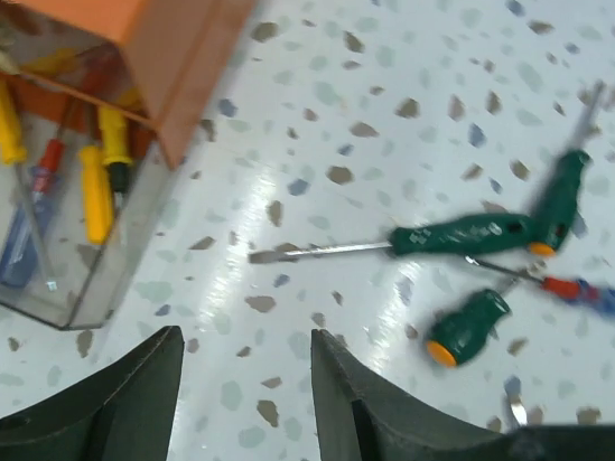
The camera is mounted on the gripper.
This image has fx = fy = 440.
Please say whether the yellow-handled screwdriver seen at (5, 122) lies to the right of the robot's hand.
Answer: no
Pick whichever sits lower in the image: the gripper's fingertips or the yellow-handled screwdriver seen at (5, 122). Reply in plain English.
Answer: In the image, the gripper's fingertips appear lower than the yellow-handled screwdriver seen at (5, 122).
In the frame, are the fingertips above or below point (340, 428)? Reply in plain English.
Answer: The fingertips appear above point (340, 428) in the frame.
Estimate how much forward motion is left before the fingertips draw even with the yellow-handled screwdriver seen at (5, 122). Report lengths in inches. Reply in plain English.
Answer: Counting only the direction the gripper points, the yellow-handled screwdriver seen at (5, 122) is ahead of the jaw tips by 7.4 in.
